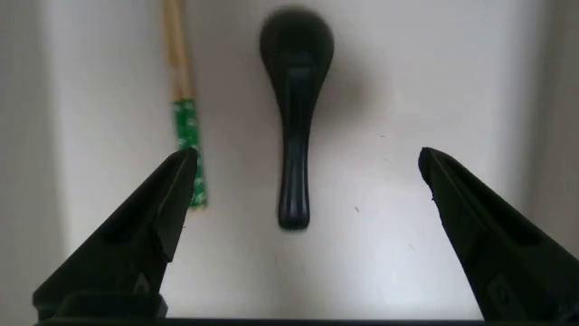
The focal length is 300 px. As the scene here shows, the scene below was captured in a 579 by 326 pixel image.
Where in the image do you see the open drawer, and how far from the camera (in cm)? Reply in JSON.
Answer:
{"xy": [425, 91], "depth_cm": 18.9}

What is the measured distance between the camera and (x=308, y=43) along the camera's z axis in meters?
0.170

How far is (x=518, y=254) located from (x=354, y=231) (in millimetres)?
143

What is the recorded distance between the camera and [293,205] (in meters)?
0.198

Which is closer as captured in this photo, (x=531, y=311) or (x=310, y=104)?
(x=531, y=311)

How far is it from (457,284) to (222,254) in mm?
179

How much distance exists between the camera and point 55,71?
19.3 cm

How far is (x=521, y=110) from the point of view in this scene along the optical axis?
7.53 inches

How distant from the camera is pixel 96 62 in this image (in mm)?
190

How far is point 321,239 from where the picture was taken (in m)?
0.214

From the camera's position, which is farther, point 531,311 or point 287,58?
point 287,58

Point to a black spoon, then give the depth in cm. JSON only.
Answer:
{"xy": [296, 118], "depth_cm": 18.0}

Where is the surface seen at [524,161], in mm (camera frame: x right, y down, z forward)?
(158, 0, 197)

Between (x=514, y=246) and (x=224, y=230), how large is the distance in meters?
0.176

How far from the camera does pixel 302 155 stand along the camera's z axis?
19.0 cm

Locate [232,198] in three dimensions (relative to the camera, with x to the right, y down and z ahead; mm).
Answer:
(-40, 26, 210)

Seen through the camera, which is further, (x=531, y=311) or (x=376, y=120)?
(x=376, y=120)

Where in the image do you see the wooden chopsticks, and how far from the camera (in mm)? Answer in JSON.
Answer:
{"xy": [177, 73], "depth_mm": 190}

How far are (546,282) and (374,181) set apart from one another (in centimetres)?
13.9

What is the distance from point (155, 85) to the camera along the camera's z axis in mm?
193
